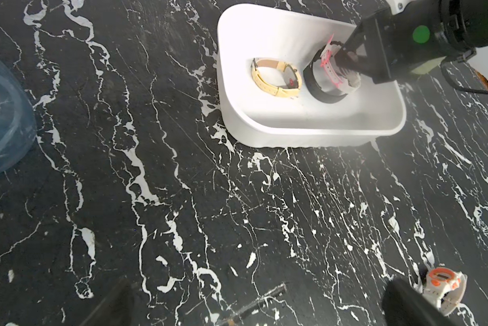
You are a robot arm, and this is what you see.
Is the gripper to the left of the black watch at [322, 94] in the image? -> yep
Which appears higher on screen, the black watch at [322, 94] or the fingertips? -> In the shot, the black watch at [322, 94] appears higher than the fingertips.
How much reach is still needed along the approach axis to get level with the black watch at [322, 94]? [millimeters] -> Roughly 292 mm ahead of the tips.
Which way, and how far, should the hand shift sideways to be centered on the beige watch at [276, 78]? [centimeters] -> Roughly 2.3 cm right for the beige watch at [276, 78].
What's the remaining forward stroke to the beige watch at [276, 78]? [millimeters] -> The beige watch at [276, 78]: 301 mm.
